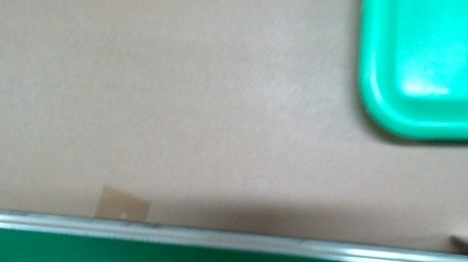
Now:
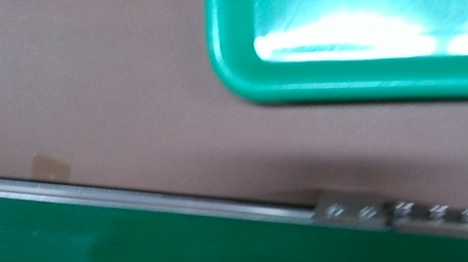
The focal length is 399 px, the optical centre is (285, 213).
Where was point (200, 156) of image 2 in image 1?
[317, 195]
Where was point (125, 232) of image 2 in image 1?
out of view
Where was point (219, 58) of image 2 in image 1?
[375, 89]
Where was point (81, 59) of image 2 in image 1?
[182, 80]
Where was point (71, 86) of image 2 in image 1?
[165, 110]
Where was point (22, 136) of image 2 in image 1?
[90, 165]
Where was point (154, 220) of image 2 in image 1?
out of view
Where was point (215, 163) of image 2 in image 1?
[333, 204]
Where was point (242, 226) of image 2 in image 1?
out of view
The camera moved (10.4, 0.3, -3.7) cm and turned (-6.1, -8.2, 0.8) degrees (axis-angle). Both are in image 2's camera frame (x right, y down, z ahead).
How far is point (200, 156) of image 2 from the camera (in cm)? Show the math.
In image 1: (317, 195)
Lens distortion: small
With the camera's turn undone = (317, 195) rotated by (6.1, 8.2, -0.8) degrees = (376, 150)
Disparity in x = 376 - 200 = 176 px
Pixels from centre = 376 - 285 = 91 px
Depth = (focal length * move right - pixels from centre * move ahead) / disparity = (399 * 10.4 - 91 * (-3.7)) / 176 = (4149.6 - (-336.7)) / 176 = 4486.3 / 176 = 25.5 cm
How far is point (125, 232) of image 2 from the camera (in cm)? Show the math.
In image 1: out of view, so can't triangulate
Depth by eye ~ 19.7 cm
